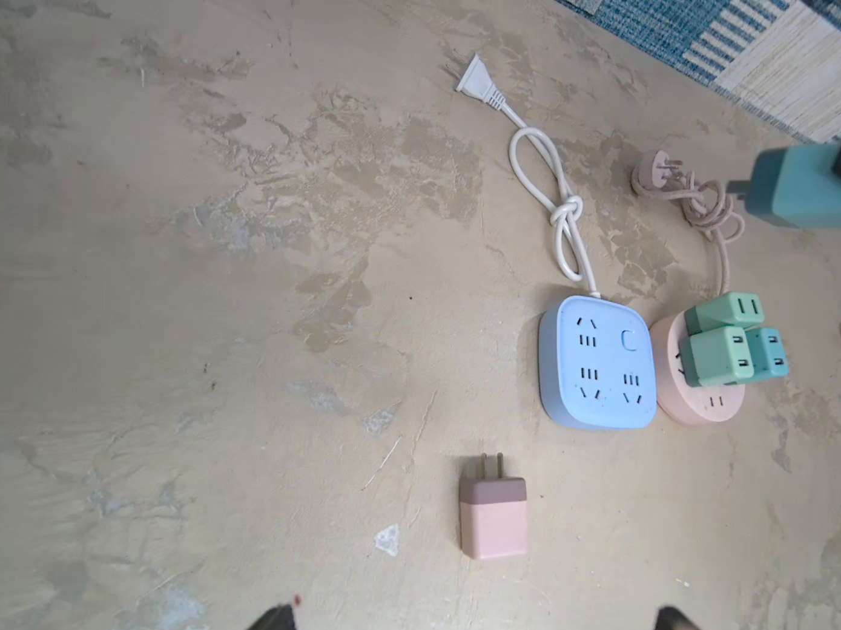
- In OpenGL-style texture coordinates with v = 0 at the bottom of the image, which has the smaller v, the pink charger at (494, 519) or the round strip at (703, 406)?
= the pink charger
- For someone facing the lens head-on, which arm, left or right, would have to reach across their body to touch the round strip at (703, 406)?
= right
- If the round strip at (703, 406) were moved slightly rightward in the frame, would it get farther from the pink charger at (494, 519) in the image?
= yes
